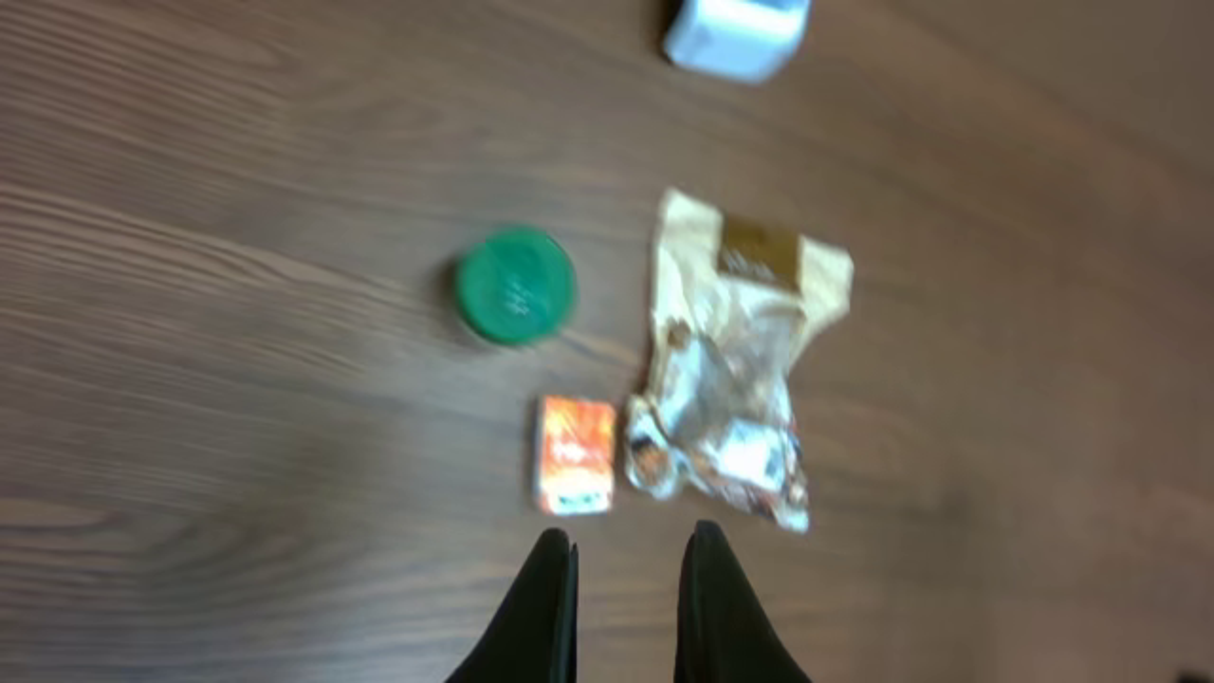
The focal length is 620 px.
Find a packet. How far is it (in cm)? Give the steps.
Pixel: (752, 285)
Endpoints: (712, 493), (760, 226)
Apparent size = √((760 - 712)² + (493 - 226)²) = 271 px
Actual size ≈ 21.0 cm
Distance = focal length · actual size / apparent size = 620 · 21.0 / 271 = 48.0 cm
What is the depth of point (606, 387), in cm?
44.3
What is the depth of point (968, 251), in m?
0.577
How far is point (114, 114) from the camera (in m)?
0.348
